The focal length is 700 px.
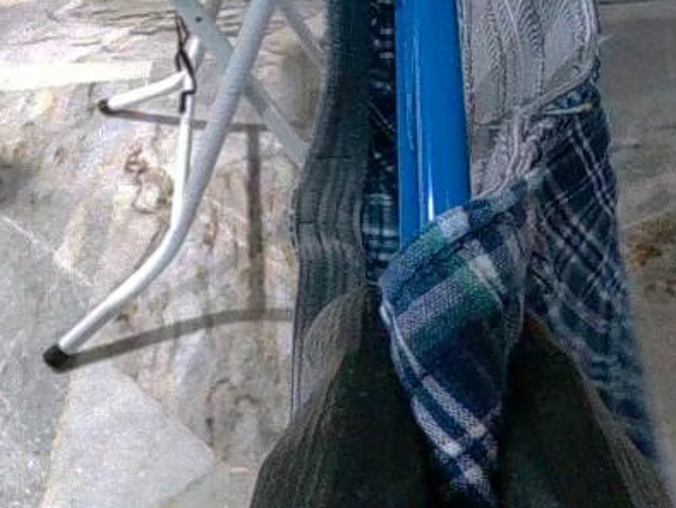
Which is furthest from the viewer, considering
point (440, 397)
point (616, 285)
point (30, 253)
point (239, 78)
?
point (30, 253)

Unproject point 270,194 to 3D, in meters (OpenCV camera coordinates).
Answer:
(-0.108, -0.094, 1.136)

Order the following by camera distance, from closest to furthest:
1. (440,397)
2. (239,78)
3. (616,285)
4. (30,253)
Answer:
(440,397) < (616,285) < (239,78) < (30,253)

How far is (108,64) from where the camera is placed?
1.397m

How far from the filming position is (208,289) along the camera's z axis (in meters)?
1.009

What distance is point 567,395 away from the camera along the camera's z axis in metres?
0.065

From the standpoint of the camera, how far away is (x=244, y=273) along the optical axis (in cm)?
102.6

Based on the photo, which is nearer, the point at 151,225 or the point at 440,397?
the point at 440,397

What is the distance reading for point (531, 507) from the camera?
58 millimetres

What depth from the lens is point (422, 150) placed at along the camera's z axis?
0.344ft

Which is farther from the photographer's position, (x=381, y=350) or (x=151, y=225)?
(x=151, y=225)

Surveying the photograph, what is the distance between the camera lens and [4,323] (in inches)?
38.80

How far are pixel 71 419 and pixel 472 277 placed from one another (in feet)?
2.986

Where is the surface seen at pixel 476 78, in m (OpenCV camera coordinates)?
(0.024, -0.030, 0.120)

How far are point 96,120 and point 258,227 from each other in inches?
16.06

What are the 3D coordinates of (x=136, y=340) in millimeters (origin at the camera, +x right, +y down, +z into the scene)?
(-272, 118, 955)

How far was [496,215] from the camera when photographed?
2.53 inches

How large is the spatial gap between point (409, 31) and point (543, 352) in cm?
7.2

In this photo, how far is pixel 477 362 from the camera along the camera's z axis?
0.209 feet

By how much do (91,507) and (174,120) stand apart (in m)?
0.702

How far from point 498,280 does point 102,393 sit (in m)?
0.913

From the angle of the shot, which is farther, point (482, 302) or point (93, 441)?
point (93, 441)
